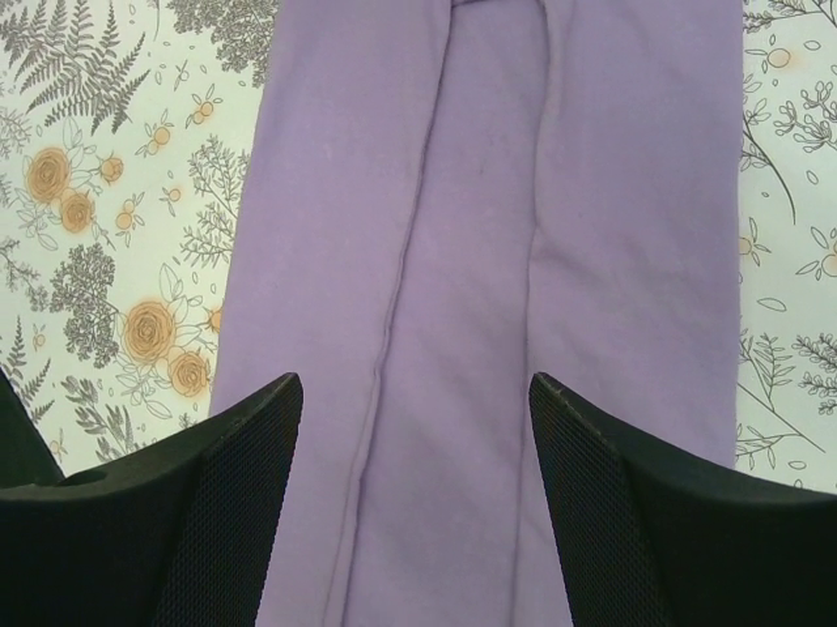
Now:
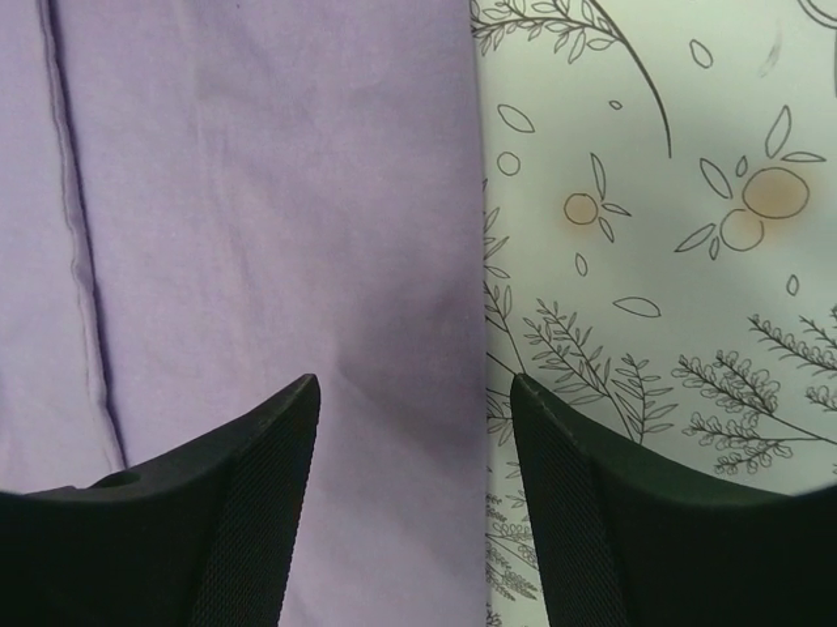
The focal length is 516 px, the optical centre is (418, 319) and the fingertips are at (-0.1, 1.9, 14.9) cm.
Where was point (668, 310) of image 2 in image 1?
[791, 307]
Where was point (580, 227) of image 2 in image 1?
[739, 256]
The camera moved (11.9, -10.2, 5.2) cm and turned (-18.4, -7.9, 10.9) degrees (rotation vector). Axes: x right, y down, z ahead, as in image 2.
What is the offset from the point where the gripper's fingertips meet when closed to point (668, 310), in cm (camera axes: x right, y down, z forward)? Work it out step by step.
Match in image 1: (791, 307)
Lens distortion: small
With the camera's turn undone = (791, 307) rotated by (18.4, 7.9, -10.9) degrees = (927, 24)
Parallax in y = 24 - 310 = -286 px
Pixels from centre = 24 - 319 = -295 px
Depth = (focal length * move down - pixels from centre * move ahead) / parallax = (516 * (-10.2) - (-295) * 5.2) / (-286) = (-5263.2 - (-1534)) / (-286) = -3729.2 / (-286) = 13.0 cm
Right of the camera = (x - centre x) * depth / focal length = (668 - 418) * 13.0 / 516 = 6.3 cm
Down from the camera = (y - centre y) * depth / focal length = (310 - 319) * 13.0 / 516 = -0.2 cm
From the fingertips = (right, down, depth) - fingertips = (6.3, -0.2, 13.0) - (-0.1, 1.9, 14.9) = (6.4, -2.1, -1.9) cm
Between the fingers? no
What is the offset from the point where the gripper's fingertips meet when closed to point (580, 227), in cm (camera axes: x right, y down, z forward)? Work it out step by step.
Match in image 1: (739, 256)
Lens distortion: small
With the camera's turn undone = (739, 256) rotated by (18.4, 7.9, -10.9) degrees = (859, -30)
Parallax in x = 859 - 580 = 279 px
Pixels from centre = 859 - 418 = 441 px
Depth = (focal length * move right - pixels from centre * move ahead) / parallax = (516 * 11.9 - 441 * 5.2) / 279 = (6140.4 - 2293.2) / 279 = 3847.2 / 279 = 13.8 cm
Right of the camera = (x - centre x) * depth / focal length = (580 - 418) * 13.8 / 516 = 4.3 cm
Down from the camera = (y - centre y) * depth / focal length = (227 - 319) * 13.8 / 516 = -2.5 cm
From the fingertips = (right, down, depth) - fingertips = (4.3, -2.5, 13.8) - (-0.1, 1.9, 14.9) = (4.4, -4.4, -1.1) cm
Between the fingers? no
